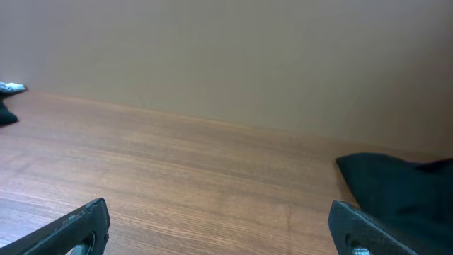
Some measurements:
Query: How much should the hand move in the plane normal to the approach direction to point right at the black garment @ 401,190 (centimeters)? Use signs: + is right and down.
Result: [+26.5, +15.7]
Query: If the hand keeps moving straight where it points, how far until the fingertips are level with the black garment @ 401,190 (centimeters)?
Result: 20.1
